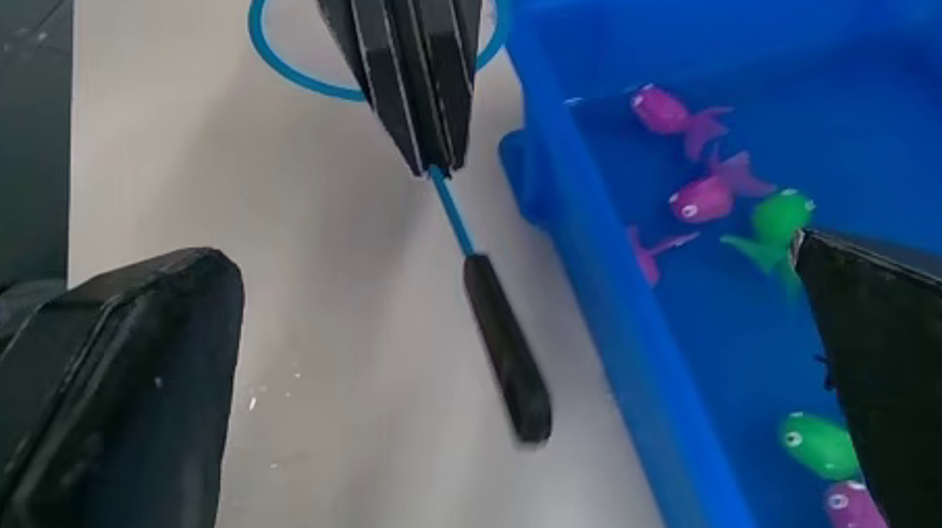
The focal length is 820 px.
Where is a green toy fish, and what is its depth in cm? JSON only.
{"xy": [776, 219], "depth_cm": 28.0}
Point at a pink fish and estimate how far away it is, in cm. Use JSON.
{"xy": [708, 198], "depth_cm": 29.0}
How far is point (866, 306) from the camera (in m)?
0.083
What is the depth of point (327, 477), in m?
0.270
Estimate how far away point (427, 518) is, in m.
0.261
